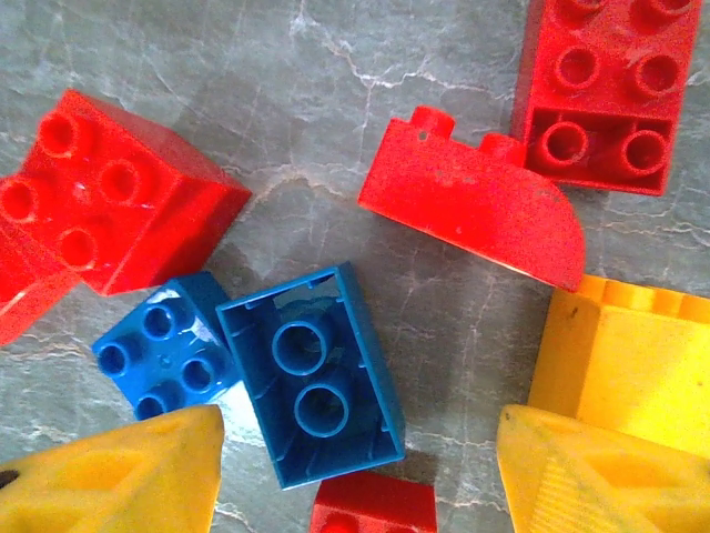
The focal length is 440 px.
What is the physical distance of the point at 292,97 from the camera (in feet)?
0.397

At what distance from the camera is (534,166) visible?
0.314 feet

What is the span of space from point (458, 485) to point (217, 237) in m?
0.098

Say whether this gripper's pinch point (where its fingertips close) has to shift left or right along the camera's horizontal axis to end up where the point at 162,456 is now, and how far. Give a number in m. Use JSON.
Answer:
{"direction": "left", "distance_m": 0.032}

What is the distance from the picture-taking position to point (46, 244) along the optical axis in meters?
0.090

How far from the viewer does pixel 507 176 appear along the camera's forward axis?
85mm

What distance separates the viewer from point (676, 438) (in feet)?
0.277

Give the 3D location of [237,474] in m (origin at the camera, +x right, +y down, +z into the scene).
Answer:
(-0.037, 0.064, 0.130)

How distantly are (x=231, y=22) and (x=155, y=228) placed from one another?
68mm

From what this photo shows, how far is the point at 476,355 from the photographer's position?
0.119m

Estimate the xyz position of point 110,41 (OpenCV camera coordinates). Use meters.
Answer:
(-0.074, -0.065, 0.127)

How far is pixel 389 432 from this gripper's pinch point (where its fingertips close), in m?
0.018

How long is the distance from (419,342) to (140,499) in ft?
0.256

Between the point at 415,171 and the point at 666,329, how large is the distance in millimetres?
58

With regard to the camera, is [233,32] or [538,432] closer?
[538,432]

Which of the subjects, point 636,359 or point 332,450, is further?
point 332,450

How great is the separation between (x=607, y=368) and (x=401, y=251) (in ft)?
0.186

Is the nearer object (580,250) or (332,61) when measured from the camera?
(580,250)

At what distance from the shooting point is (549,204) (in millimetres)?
84

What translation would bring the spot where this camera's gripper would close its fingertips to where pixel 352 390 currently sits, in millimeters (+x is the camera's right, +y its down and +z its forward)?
(-2, -3, 17)

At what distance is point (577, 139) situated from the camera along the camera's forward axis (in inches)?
3.62

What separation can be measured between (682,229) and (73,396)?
0.599 feet

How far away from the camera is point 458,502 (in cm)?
12.2

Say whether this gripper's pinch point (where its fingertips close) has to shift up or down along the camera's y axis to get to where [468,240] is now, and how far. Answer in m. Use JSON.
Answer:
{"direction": "up", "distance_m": 0.040}

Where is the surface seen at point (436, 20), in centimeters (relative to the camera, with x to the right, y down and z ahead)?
(2.1, -6.5, 11.5)
